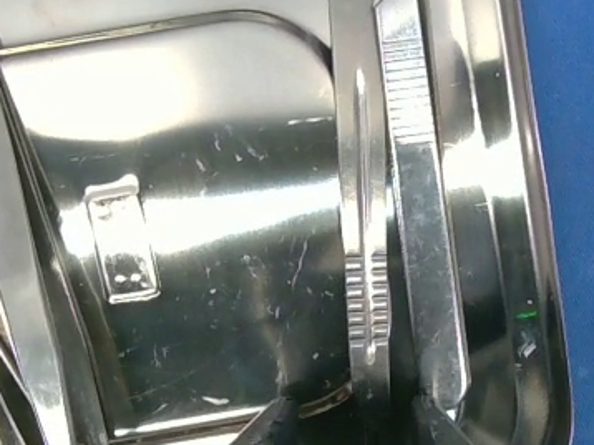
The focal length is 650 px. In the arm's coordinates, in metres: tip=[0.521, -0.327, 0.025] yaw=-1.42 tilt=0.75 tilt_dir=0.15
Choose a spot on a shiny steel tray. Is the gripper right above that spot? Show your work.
Shiny steel tray: at (158, 27)
Going straight down, the gripper lands at: (356, 406)
Offset right in the image ≈ -0.042 m
Offset up in the image ≈ 0.082 m
Image right, in the arm's axes = (cos(yaw), sin(yaw)) = (cos(-1.42), sin(-1.42)) = (0.150, -0.989)
Image up, in the arm's axes = (-sin(yaw), cos(yaw)) = (0.989, 0.150)
Move = offset right × image right + offset up × image up = -0.042 × (0.150, -0.989) + 0.082 × (0.989, 0.150) = (0.075, 0.054) m
Goal = tip + move = (0.521, -0.327) + (0.075, 0.054) = (0.596, -0.273) m
Distance to move = √(0.075² + 0.054²) = 0.092 m
Lined up (within 0.02 m)? 0.092 ≥ 0.02, so no
